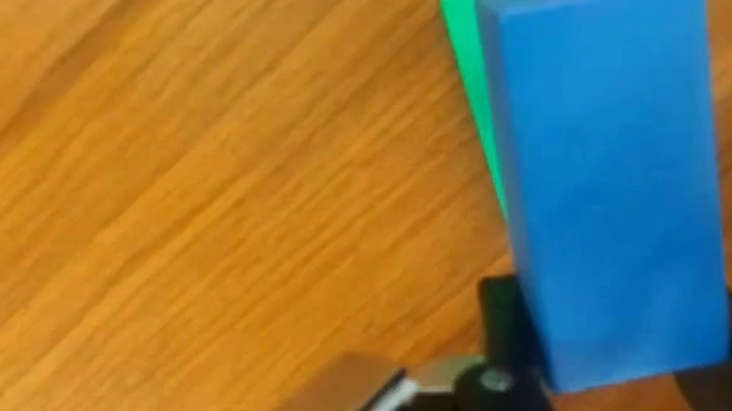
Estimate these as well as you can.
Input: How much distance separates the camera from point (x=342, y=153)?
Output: Approx. 20.9 centimetres.
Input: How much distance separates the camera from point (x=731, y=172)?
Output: Approx. 19.6 centimetres.
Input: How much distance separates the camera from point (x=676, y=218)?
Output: Approx. 13.7 centimetres.
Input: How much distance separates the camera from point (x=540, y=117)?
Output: Approx. 13.3 centimetres.
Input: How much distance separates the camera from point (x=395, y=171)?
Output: Approx. 20.8 centimetres.
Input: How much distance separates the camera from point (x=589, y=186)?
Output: Approx. 13.6 centimetres.
